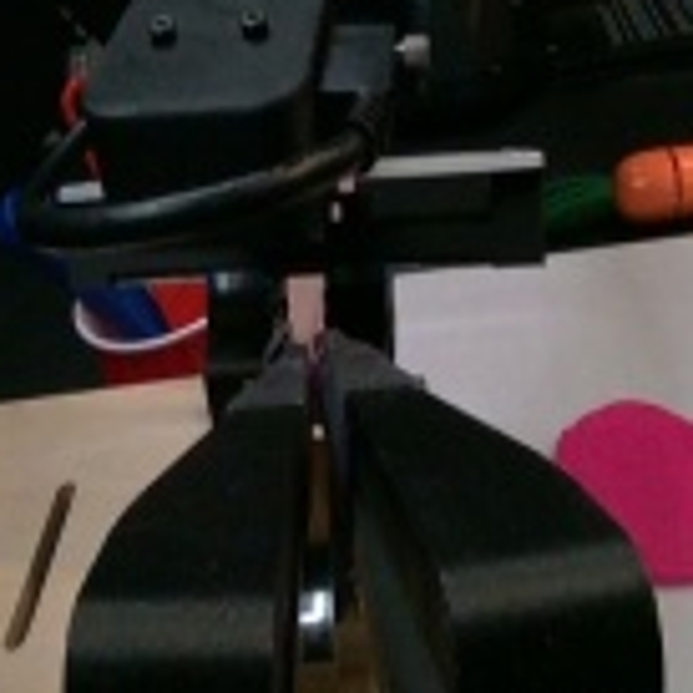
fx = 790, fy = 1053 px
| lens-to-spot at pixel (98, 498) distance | 11.9 inches |
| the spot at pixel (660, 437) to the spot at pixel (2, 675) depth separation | 7.1 inches |
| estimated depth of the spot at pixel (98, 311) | 16.4 inches |
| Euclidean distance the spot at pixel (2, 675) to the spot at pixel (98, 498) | 2.4 inches |
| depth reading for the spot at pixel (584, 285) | 21.1 inches |
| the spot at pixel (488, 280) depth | 22.1 inches |
